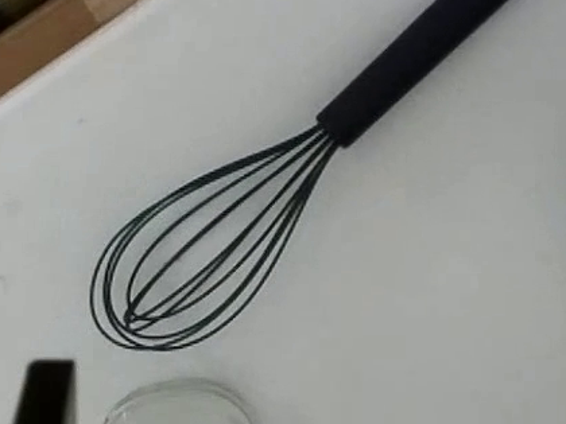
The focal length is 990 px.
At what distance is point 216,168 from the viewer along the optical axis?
0.498m

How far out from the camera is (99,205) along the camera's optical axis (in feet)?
1.624

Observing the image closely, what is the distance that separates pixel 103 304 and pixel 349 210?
0.135m

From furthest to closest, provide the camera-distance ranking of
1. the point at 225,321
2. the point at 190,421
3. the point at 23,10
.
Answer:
the point at 23,10 > the point at 225,321 > the point at 190,421

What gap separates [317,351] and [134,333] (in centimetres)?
9.7

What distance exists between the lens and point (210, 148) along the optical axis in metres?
0.498

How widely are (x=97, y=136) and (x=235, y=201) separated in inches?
3.00

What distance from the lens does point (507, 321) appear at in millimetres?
531

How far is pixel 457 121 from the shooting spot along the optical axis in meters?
0.511

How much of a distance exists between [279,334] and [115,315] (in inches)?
3.41

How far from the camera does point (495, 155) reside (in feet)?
1.692

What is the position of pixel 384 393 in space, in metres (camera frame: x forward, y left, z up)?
(0.529, -0.053, -0.097)

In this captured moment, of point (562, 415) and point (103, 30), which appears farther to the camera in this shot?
point (562, 415)

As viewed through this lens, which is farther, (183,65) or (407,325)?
(407,325)

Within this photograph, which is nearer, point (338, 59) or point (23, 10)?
point (338, 59)

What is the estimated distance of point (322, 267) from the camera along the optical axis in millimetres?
514

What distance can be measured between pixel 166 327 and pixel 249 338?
0.145 ft

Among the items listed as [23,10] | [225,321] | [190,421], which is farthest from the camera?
[23,10]

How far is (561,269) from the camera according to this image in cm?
53.0

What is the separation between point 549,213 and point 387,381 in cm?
11.9

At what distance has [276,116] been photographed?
0.500 metres

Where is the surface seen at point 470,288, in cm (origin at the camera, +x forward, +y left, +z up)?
(52.5, -9.6, -4.1)

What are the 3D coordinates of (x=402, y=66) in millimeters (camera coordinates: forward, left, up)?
(488, -55, 69)
